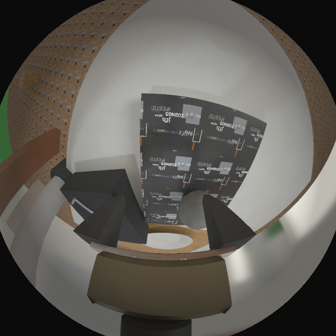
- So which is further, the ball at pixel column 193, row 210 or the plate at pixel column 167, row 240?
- That would be the plate.
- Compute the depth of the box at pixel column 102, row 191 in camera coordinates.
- It's 12.4 cm away.
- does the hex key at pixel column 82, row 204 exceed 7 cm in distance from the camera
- Yes
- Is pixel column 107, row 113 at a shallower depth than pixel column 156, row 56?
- No
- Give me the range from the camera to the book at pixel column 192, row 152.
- Around 13.0 cm.
